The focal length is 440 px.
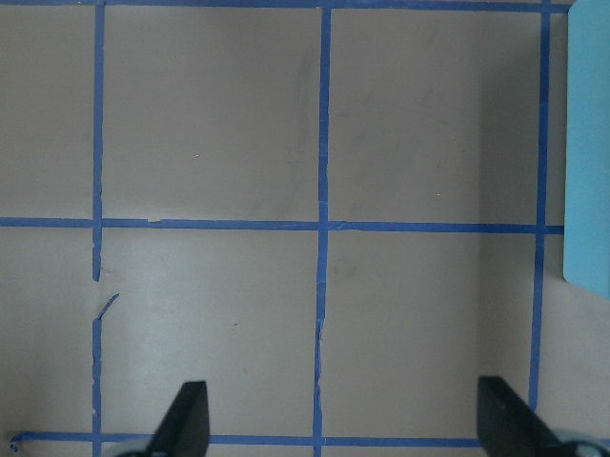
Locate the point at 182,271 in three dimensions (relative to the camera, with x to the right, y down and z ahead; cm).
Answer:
(-14.1, 5.1, 48.3)

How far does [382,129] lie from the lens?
47.8 centimetres

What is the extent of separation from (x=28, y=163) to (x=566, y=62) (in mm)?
596

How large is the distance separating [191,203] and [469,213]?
30.4 centimetres

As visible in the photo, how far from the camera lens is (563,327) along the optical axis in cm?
48.8

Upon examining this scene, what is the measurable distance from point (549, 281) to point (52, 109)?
0.574 m

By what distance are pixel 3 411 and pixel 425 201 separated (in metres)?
0.525

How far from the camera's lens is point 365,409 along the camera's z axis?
1.608 ft

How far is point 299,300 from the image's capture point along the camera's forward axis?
485 millimetres

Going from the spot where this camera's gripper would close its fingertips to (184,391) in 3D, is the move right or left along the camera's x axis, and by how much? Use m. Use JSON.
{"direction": "left", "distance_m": 0.050}

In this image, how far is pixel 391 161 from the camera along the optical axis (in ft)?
1.573

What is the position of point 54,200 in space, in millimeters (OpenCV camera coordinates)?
(-279, -27, 478)

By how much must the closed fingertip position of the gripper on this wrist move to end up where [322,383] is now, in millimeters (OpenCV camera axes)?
(2, 115, 329)

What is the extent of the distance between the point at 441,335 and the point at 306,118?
0.281 metres

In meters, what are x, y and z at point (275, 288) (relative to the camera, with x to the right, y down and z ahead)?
(-0.038, 0.069, 0.484)

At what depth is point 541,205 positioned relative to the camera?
1.583 ft

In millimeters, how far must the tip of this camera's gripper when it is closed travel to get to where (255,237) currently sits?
333

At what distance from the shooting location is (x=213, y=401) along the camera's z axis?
1.604 ft

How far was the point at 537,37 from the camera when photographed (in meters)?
0.475

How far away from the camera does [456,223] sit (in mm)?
483

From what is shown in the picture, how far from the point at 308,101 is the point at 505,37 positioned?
224 millimetres

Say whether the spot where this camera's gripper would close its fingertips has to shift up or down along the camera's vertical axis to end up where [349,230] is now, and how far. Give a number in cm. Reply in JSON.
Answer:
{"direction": "up", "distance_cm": 5.4}
